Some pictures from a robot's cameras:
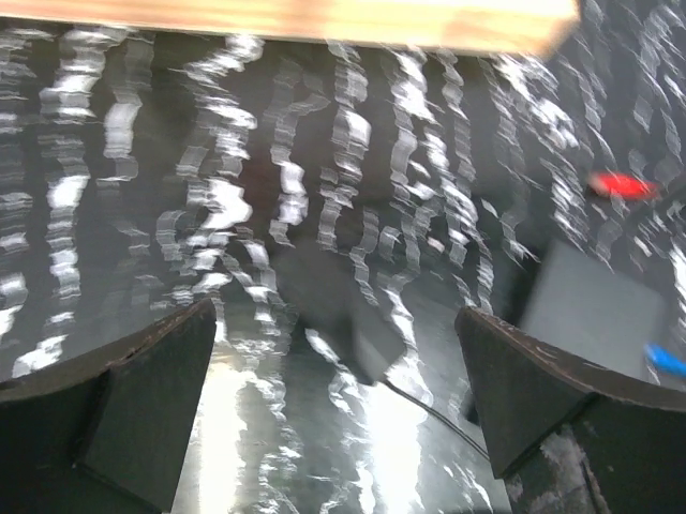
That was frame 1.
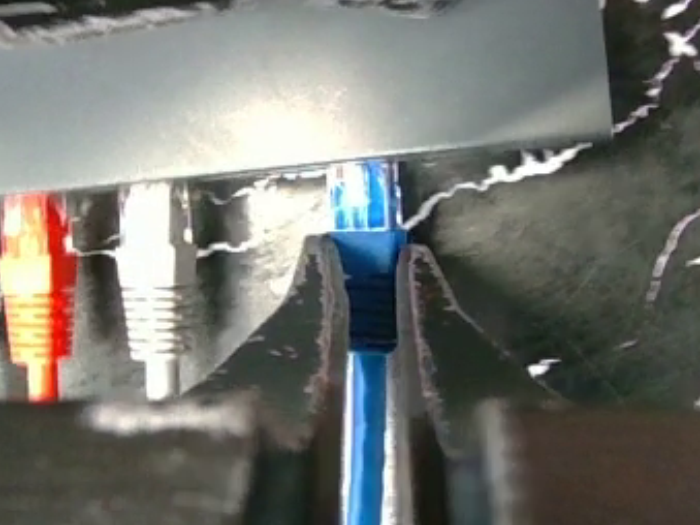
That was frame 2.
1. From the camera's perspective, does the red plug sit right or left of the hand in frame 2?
left
